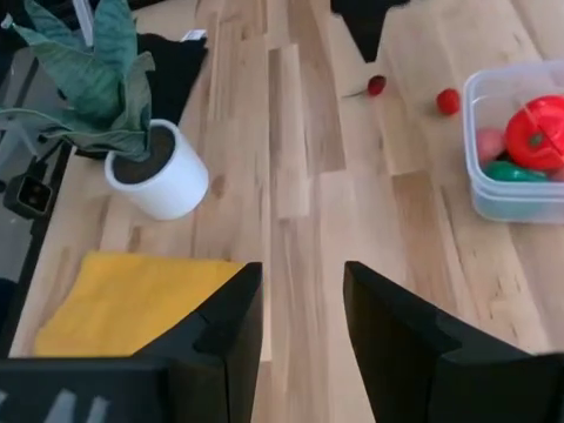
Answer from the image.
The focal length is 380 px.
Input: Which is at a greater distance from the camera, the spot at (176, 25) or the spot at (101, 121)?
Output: the spot at (176, 25)
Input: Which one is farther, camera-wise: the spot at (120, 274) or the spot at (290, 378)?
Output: the spot at (120, 274)
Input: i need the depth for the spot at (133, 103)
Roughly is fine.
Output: 33 centimeters
